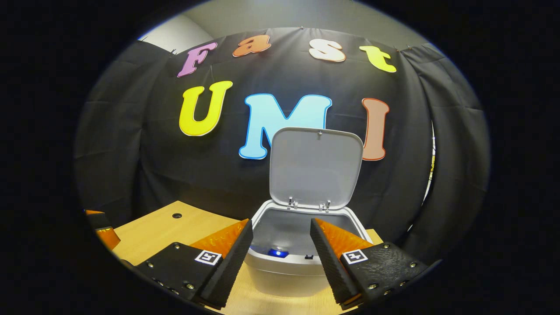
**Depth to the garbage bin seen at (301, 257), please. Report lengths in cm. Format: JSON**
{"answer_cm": 14.0}

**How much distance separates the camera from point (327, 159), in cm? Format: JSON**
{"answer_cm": 27.0}

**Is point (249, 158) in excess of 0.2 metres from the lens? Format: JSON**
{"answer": true}

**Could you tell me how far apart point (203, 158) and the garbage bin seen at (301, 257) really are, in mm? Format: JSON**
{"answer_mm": 586}

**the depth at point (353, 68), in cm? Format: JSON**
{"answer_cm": 43.5}

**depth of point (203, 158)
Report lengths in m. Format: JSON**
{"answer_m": 0.557}

